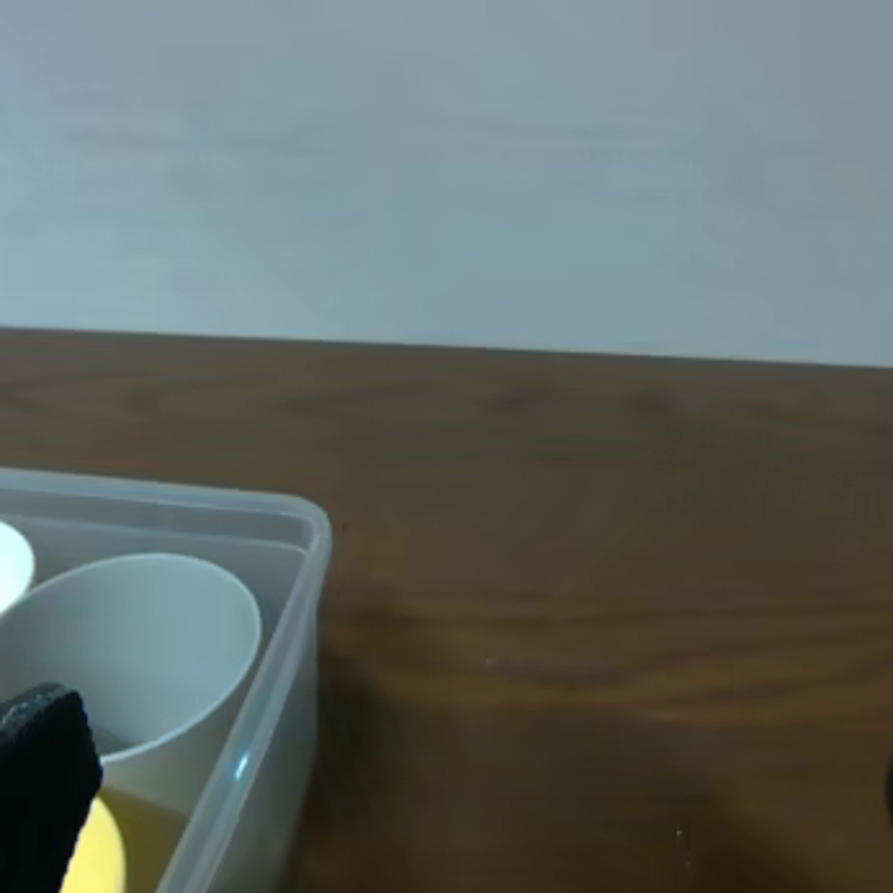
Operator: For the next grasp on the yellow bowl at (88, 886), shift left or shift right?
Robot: left
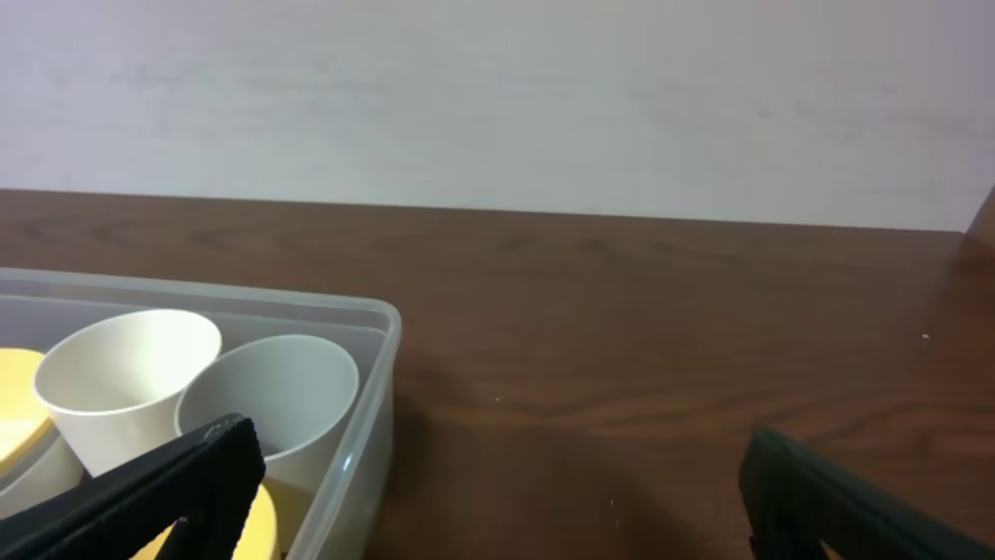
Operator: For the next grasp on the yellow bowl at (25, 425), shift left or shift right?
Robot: left
